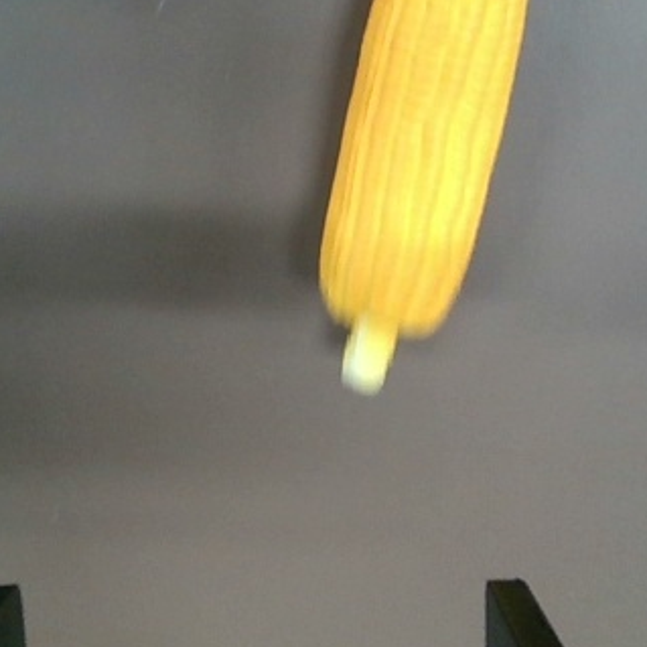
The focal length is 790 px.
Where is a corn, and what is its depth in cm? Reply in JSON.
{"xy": [447, 23], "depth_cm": 21.7}
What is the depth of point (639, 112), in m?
0.267
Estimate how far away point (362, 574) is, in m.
0.370
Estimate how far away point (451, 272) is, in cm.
25.2
